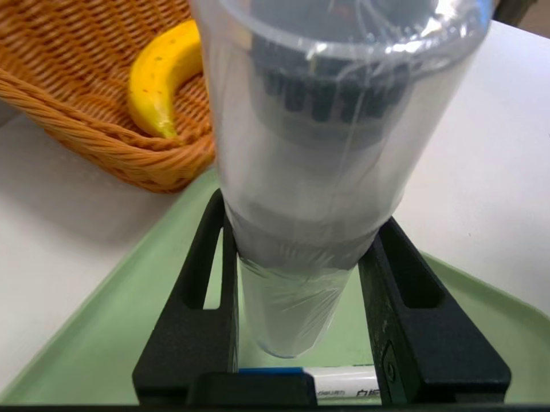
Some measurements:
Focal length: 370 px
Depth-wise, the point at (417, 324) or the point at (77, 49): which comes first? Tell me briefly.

It looks like the point at (417, 324) is nearer.

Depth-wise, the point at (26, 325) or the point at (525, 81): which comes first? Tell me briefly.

It looks like the point at (26, 325) is nearer.

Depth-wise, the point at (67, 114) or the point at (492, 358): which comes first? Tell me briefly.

It looks like the point at (492, 358) is nearer.

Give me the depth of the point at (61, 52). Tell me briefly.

That's 11.0 inches.

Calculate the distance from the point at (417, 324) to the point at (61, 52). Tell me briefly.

Somewhere around 12.4 inches.

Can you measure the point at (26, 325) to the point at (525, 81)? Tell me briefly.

Around 19.7 inches, point to point.

